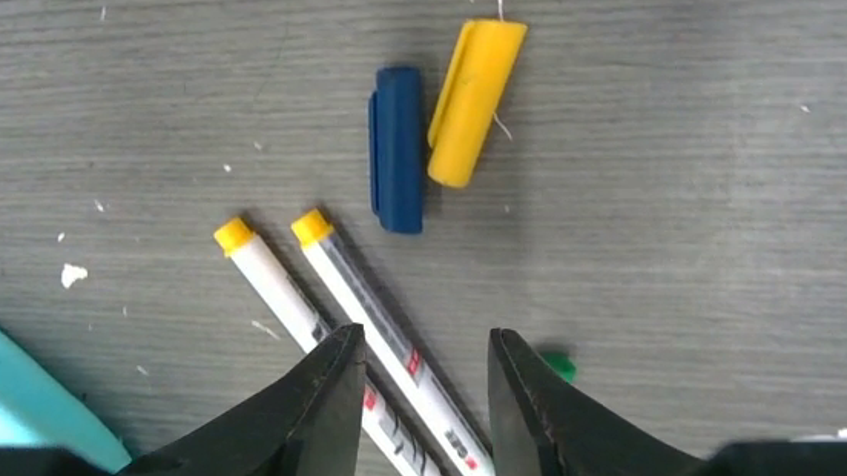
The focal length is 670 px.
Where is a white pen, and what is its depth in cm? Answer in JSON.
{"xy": [241, 243], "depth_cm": 18.5}
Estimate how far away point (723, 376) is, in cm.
18.5
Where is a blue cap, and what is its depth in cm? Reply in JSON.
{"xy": [396, 125], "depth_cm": 16.4}
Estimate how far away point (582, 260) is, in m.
0.18
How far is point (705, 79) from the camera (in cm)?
15.8
